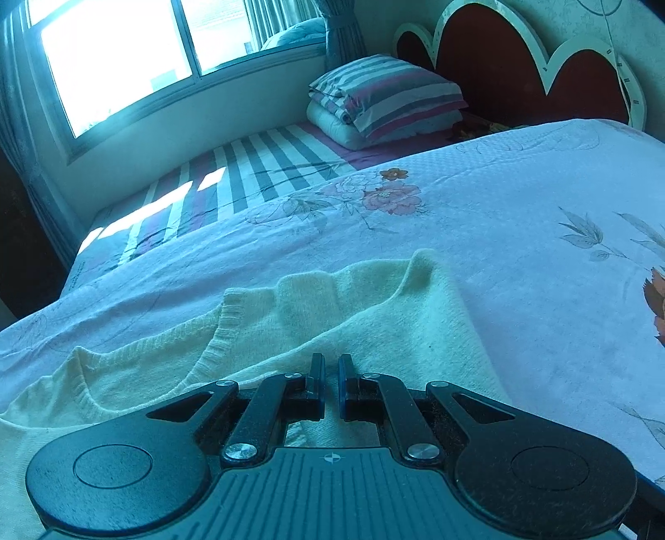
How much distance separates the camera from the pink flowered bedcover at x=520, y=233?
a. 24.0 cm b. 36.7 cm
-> a
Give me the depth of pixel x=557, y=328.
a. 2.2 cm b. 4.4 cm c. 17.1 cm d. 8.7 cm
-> c
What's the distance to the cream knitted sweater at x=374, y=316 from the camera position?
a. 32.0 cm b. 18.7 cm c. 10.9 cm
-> b
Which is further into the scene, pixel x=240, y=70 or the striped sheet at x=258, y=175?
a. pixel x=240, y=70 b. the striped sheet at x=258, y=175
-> a
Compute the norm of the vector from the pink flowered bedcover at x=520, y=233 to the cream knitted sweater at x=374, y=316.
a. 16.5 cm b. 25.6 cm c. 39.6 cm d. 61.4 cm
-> a
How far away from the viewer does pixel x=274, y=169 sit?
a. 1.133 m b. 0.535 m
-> a
